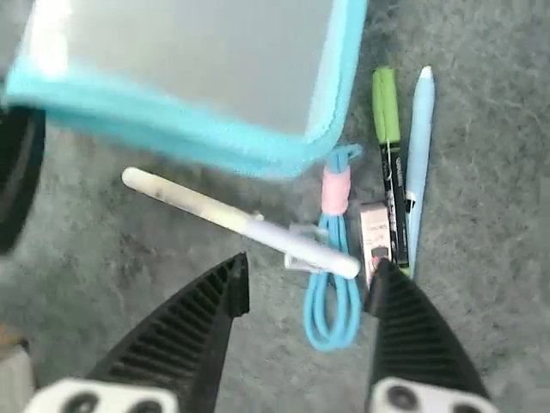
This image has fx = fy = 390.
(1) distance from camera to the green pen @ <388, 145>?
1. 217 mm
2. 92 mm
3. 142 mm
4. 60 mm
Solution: 1
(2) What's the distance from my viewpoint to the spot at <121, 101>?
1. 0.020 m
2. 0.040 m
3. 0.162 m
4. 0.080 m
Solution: 3
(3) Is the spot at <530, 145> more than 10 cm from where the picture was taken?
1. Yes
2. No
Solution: 1
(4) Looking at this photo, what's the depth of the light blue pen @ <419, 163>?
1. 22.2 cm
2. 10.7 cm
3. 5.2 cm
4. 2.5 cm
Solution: 1
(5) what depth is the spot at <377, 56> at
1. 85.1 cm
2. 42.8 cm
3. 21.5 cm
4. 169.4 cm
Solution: 3
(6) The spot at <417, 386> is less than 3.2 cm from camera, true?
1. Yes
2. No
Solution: 2
